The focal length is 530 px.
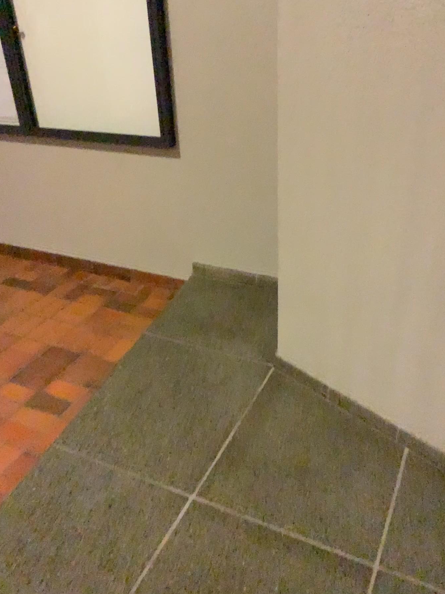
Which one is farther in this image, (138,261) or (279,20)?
(138,261)

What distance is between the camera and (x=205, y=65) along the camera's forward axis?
2.46 metres

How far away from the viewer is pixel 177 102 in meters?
2.62

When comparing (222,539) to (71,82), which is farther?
(71,82)

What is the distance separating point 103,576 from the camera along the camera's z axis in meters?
1.48

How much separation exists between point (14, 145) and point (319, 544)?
9.37 ft

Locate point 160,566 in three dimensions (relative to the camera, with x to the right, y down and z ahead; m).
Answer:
(-0.18, 0.76, 1.50)

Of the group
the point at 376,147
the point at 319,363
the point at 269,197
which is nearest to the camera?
the point at 376,147

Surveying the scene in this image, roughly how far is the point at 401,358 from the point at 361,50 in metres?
0.94

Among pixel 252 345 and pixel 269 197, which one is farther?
pixel 269 197

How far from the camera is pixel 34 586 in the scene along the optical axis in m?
1.46

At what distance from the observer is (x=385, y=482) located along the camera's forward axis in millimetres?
1714

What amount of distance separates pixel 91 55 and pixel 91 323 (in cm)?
140

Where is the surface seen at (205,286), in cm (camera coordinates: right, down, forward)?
(-9, -6, 287)

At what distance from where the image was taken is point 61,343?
2764 millimetres

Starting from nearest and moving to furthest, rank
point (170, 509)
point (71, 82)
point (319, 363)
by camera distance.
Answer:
point (170, 509), point (319, 363), point (71, 82)

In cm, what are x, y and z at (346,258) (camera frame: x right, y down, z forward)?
(41, -13, 176)

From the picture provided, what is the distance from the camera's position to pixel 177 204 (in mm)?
2908

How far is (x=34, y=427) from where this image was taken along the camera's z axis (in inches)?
87.9

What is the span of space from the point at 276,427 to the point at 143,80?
5.92 ft

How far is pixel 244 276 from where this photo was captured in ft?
9.52

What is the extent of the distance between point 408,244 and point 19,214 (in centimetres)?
278

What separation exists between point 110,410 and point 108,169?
1.52m
